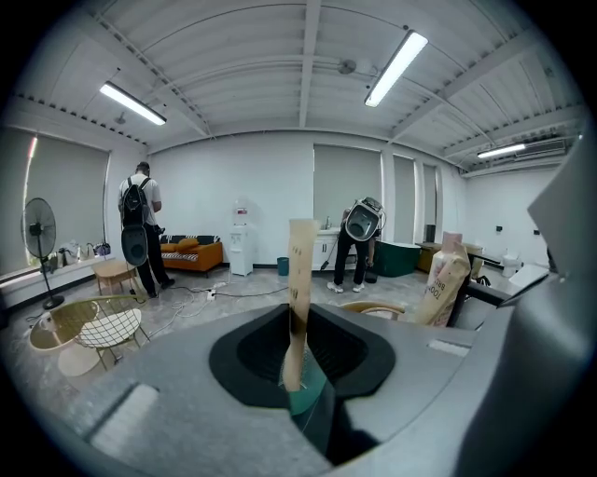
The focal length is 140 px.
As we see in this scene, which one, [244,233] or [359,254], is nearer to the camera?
[359,254]

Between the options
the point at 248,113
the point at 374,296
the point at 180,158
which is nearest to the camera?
the point at 374,296

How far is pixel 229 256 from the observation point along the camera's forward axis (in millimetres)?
2662

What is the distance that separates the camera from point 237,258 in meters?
2.294

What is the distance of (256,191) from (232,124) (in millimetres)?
1511

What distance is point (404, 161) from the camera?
2.673 meters

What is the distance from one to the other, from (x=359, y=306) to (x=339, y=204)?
8.382 feet

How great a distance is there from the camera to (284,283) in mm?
2093

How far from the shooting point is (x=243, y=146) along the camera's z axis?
8.049 ft

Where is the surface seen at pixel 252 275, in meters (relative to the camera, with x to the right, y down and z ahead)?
(-0.774, 0.672, 2.346)

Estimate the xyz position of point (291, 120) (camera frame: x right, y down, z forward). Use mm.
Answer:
(-101, -2232, 2248)

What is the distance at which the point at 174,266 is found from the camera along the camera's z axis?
6.668 feet

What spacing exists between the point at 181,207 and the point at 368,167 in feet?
13.693

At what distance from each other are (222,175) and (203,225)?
1090 mm

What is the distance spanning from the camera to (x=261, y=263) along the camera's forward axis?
2.696 metres

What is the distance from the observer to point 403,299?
4.933ft
